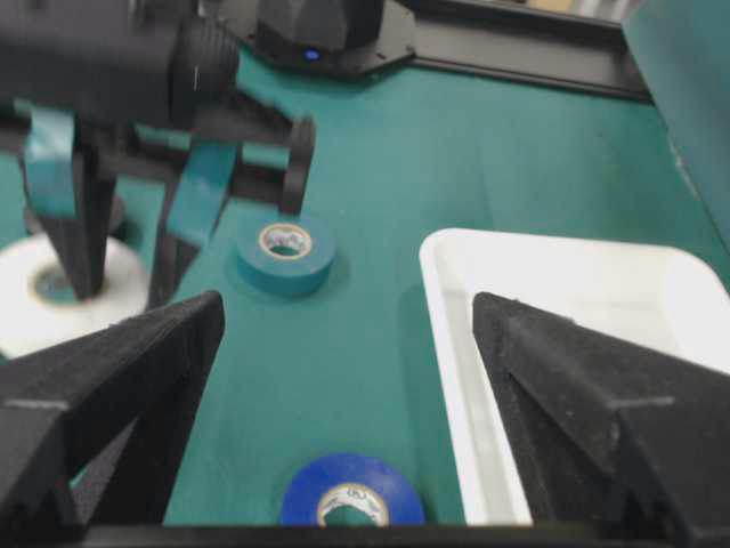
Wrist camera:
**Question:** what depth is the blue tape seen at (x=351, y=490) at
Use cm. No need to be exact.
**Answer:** The blue tape seen at (x=351, y=490) sits about 38 centimeters away.

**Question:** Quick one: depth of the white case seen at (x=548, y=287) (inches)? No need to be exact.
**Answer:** Maybe 21 inches.

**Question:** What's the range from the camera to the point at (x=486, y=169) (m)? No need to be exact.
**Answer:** Roughly 0.64 meters.

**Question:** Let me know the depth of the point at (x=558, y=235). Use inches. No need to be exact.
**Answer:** Somewhere near 23 inches.

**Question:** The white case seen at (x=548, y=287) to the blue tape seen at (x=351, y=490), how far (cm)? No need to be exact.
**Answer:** Straight line: 23 centimeters.

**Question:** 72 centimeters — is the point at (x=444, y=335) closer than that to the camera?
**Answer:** Yes.

